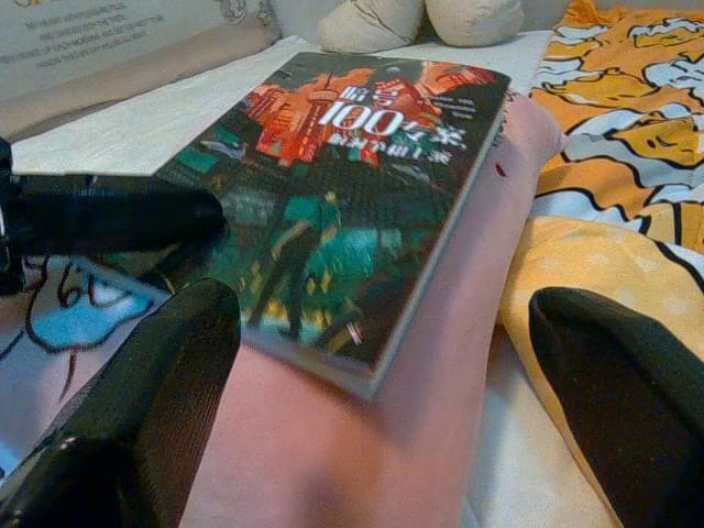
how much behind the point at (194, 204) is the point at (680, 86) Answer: 0.390 m.
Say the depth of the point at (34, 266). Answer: 0.220 m.
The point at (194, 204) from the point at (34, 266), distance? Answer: 0.095 m.
